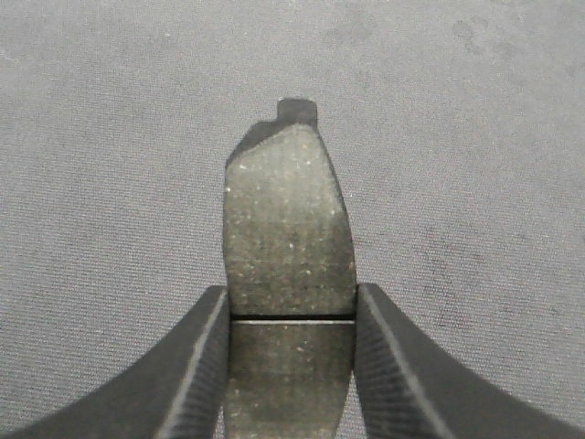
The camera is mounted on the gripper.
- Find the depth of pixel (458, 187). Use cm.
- Approx. 34.5 centimetres.
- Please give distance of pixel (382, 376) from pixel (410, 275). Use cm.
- Approx. 23.0 centimetres.
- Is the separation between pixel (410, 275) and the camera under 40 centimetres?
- Yes.
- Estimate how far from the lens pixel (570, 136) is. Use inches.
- Approx. 14.5 inches.
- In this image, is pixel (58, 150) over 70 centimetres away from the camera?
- No.
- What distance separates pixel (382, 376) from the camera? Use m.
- Approx. 0.091 metres.
